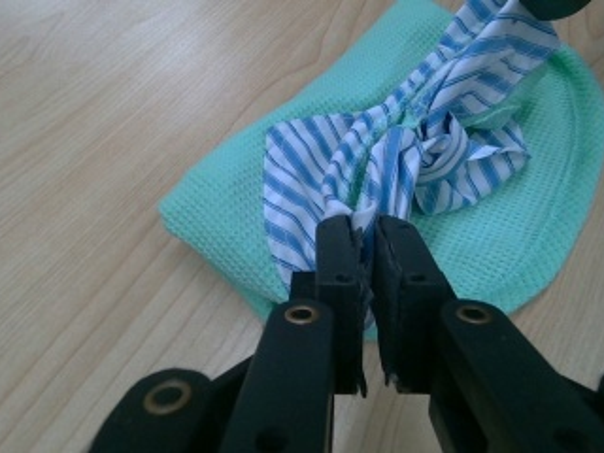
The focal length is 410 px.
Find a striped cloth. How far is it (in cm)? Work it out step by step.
Location: (359, 163)
Edge pixels: (266, 233), (560, 45)
Size in pixels = √((560 - 266)² + (233 - 45)²) = 349 px
True size ≈ 12.5 cm
Depth = focal length · true size / size in pixels = 410 · 12.5 / 349 = 14.7 cm
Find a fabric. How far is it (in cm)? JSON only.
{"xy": [501, 242], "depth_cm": 15.8}
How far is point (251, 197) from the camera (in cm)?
14.9
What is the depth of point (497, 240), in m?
0.16
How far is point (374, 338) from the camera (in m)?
0.14
